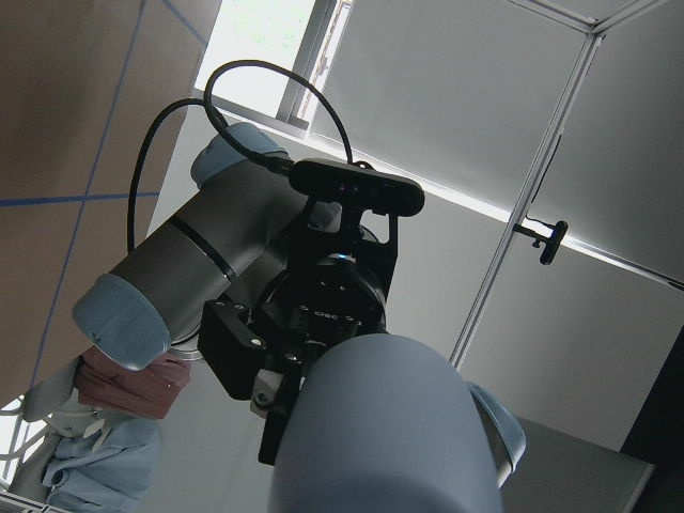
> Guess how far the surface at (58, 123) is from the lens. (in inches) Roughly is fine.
roughly 29 in
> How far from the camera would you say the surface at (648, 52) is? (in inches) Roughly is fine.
roughly 94 in
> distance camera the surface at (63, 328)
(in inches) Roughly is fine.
roughly 41 in
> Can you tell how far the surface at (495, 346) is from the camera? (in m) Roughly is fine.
roughly 2.55 m
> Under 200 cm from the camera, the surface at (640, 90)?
no
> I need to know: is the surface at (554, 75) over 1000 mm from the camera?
yes
